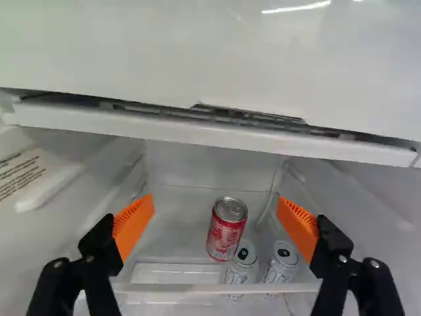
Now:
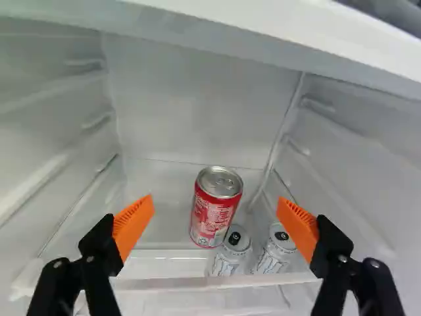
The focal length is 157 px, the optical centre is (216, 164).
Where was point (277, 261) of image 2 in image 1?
[281, 275]
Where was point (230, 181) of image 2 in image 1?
[238, 208]
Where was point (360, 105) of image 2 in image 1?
hidden
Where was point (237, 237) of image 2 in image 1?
[245, 253]
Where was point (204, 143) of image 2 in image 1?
[216, 171]
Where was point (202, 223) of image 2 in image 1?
[217, 241]
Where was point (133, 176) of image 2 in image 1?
[157, 199]
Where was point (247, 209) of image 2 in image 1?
[255, 228]
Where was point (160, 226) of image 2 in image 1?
[178, 242]
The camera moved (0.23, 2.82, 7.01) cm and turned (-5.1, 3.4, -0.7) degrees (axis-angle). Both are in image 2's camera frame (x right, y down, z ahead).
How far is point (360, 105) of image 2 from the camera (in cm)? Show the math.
Match in image 1: hidden, so can't triangulate
Estimated depth ~ 21.2 cm
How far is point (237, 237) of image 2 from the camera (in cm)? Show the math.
Match in image 1: (245, 253)
Lens distortion: small
With the camera's turn undone = (245, 253) rotated by (5.1, -3.4, 0.7) degrees = (233, 235)
Shift in x = 233 - 237 = -4 px, too small to triangulate
Estimated depth ~ 25.7 cm
